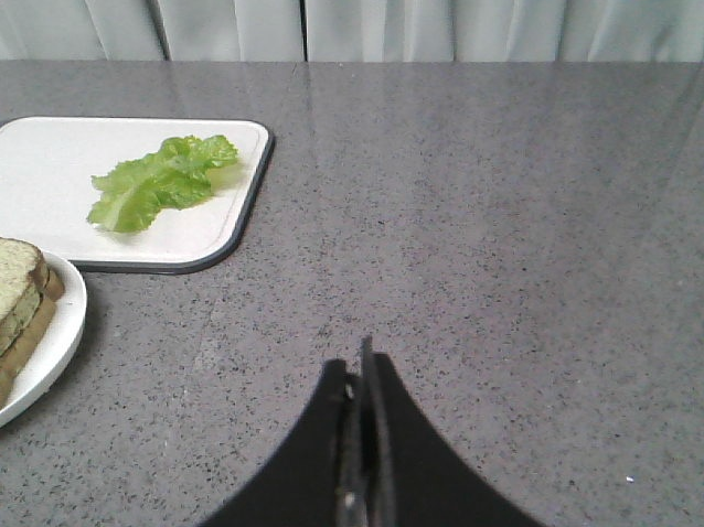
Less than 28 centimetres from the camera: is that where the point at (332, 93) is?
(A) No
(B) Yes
A
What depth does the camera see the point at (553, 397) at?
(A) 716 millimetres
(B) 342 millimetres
B
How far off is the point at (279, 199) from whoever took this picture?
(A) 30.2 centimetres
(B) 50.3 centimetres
B
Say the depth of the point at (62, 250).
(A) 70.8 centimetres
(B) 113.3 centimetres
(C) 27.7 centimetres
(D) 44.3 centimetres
D
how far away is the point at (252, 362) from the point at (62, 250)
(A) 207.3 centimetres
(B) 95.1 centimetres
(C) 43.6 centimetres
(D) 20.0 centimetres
D
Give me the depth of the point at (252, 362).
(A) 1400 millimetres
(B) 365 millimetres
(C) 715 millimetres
B
